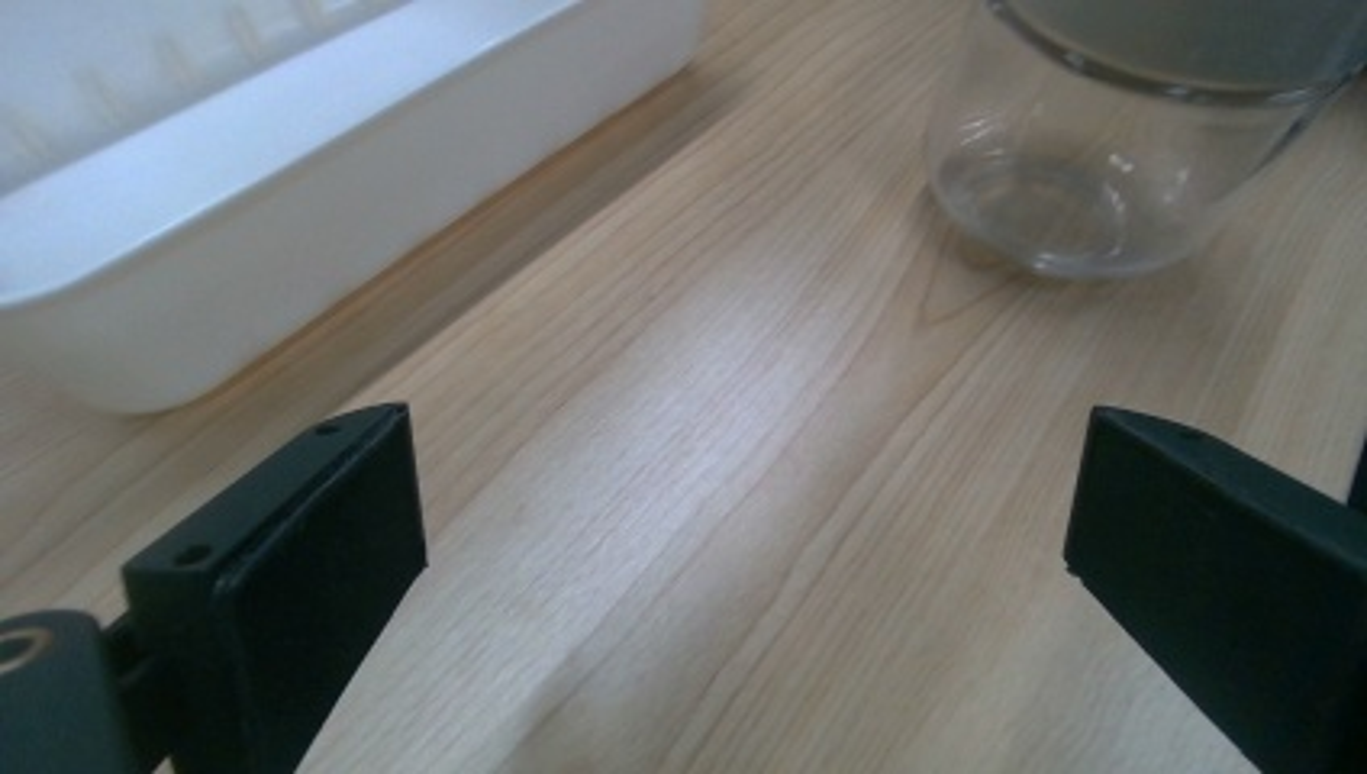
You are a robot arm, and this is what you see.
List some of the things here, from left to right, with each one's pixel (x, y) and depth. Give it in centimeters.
white plastic dish rack: [172, 220], 13.2 cm
clear glass cup: [1065, 137], 16.4 cm

